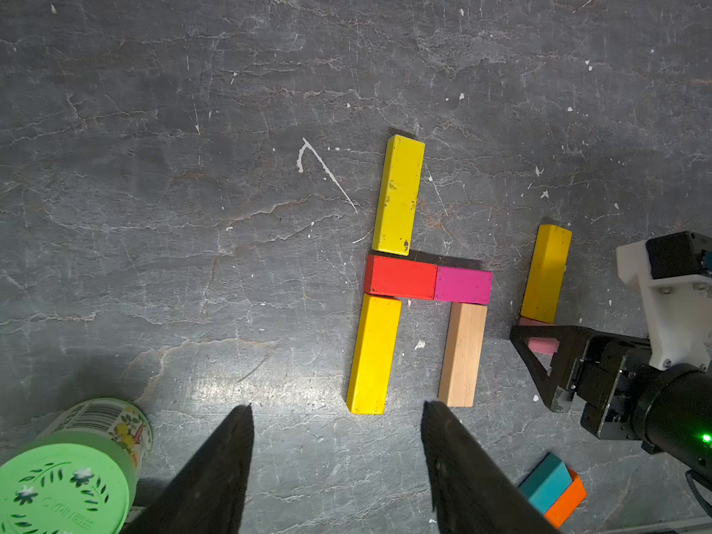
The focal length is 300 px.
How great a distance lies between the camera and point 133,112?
0.18 metres

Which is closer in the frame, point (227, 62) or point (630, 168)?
point (227, 62)

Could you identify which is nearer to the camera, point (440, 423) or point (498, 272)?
point (440, 423)

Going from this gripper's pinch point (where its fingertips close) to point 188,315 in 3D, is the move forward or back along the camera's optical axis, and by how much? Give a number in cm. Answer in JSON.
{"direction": "forward", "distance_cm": 11.1}

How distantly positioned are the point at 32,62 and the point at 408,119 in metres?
0.26

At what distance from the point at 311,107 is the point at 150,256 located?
0.511ft

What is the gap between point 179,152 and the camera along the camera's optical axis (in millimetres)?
197

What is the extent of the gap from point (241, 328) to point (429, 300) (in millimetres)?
163

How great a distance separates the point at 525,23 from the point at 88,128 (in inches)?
15.01

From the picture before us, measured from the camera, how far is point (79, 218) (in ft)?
0.59

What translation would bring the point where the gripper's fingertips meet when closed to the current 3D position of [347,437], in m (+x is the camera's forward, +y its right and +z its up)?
(0.162, -0.002, -0.088)

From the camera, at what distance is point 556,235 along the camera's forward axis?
0.31 metres

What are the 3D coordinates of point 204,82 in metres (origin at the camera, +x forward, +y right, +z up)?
(0.199, -0.106, 0.121)

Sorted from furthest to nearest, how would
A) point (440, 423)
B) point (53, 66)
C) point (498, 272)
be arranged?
point (498, 272)
point (53, 66)
point (440, 423)

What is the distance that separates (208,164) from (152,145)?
0.04m

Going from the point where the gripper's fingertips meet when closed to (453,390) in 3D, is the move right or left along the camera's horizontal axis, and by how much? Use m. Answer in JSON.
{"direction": "right", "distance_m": 0.092}

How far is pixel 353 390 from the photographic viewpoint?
24.5 centimetres

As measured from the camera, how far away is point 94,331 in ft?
0.62

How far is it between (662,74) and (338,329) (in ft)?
1.56

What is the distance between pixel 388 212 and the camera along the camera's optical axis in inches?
9.49

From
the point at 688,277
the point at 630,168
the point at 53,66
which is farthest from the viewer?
the point at 630,168

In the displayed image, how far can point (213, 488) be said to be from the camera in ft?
0.22

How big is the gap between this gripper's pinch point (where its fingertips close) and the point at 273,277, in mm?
148

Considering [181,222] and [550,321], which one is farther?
[550,321]

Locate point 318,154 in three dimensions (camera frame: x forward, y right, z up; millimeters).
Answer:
(231, -30, 83)

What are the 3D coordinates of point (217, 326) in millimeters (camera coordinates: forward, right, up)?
(215, -102, -40)

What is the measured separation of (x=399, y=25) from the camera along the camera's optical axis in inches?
9.74
